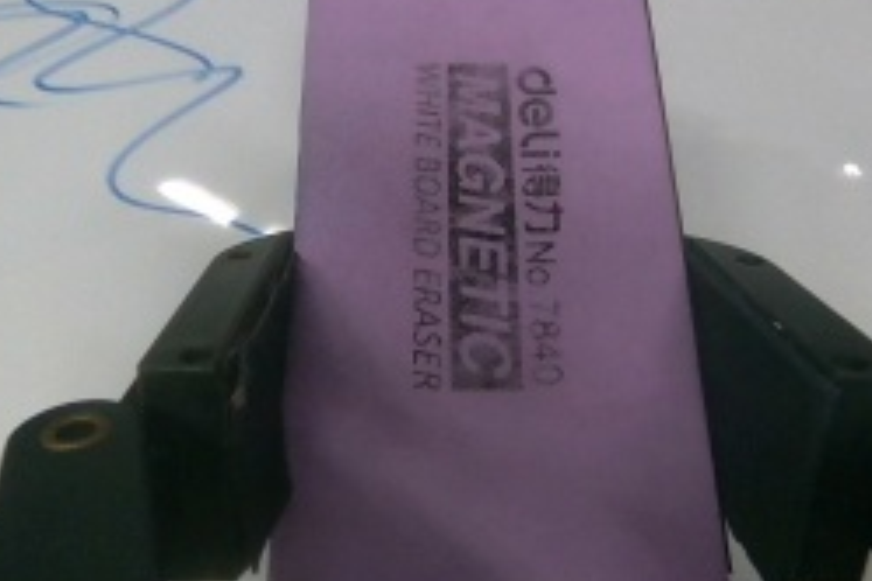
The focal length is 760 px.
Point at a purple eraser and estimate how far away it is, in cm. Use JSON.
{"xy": [499, 544], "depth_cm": 8.0}
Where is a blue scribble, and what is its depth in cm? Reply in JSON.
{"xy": [85, 1], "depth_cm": 21.0}
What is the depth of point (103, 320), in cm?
16.3
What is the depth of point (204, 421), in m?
0.069
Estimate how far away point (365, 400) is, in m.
0.086
